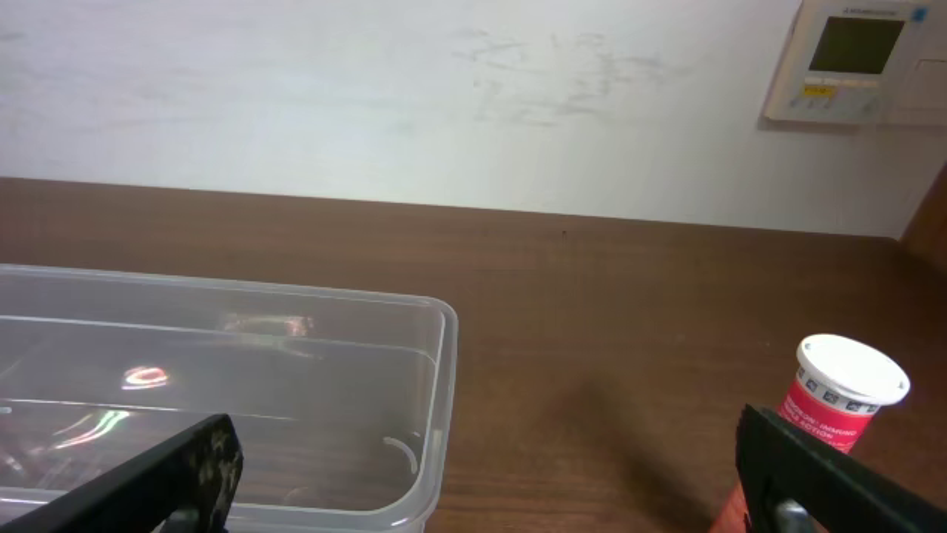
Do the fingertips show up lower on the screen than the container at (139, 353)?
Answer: Yes.
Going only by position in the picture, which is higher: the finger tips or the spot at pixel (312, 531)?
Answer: The finger tips.
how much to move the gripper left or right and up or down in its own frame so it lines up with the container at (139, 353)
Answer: Left by 7.9 inches and down by 3.8 inches.
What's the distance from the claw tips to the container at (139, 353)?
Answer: ~10.9 inches.
